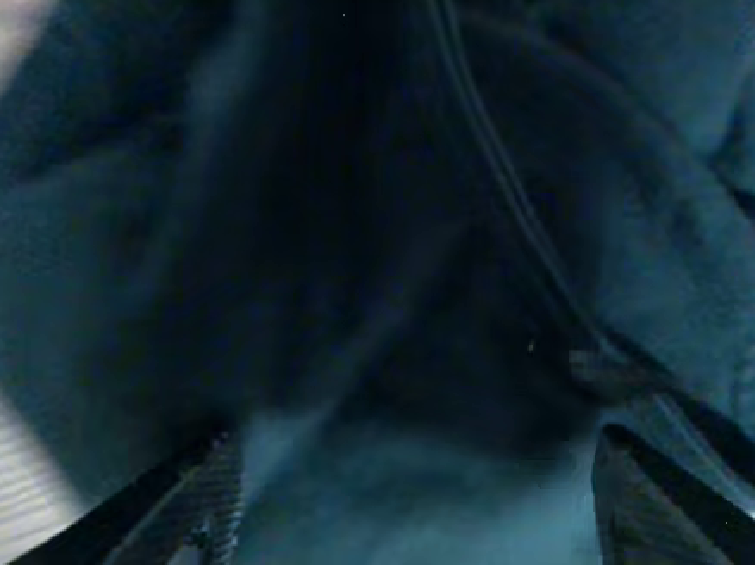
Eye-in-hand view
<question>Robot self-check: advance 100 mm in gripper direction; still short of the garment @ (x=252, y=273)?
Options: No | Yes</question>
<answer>No</answer>
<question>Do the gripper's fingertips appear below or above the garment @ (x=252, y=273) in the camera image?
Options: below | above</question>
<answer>below</answer>
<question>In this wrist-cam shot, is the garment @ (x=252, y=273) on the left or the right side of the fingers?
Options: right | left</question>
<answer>left</answer>
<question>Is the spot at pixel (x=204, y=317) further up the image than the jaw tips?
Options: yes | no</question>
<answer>yes</answer>
